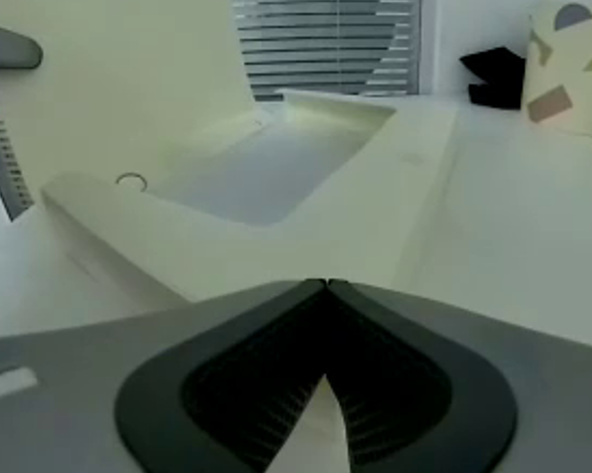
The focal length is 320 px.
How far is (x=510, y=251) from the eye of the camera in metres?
0.212

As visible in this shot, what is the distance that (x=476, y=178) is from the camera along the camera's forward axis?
0.296 m

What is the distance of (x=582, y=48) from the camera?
0.902 feet

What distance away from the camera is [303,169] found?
0.313m

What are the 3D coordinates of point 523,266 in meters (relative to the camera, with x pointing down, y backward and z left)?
(0.030, -0.199, -0.152)

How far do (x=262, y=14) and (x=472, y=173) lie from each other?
459 mm

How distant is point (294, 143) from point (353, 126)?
79mm

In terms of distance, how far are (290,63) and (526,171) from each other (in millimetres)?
446

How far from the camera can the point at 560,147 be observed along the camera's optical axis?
321 millimetres

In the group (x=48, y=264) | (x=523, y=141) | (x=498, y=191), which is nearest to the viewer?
(x=48, y=264)

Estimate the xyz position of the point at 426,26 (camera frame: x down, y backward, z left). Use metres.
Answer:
(-0.362, -0.465, -0.234)

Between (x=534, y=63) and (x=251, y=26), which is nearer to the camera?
(x=534, y=63)

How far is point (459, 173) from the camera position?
30.8 centimetres

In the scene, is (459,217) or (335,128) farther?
(335,128)

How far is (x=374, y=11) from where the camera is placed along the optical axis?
18.72 inches

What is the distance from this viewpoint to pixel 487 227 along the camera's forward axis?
0.237 metres

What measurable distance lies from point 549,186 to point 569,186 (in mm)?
22

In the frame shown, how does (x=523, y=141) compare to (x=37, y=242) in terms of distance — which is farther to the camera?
(x=523, y=141)

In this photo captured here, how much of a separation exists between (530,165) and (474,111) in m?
0.200

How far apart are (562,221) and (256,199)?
25.8 centimetres

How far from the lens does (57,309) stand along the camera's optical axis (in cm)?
20.5

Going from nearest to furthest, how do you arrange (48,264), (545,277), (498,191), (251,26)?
(545,277), (48,264), (498,191), (251,26)

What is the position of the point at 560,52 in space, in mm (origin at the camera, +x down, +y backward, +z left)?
(-219, -301, -355)
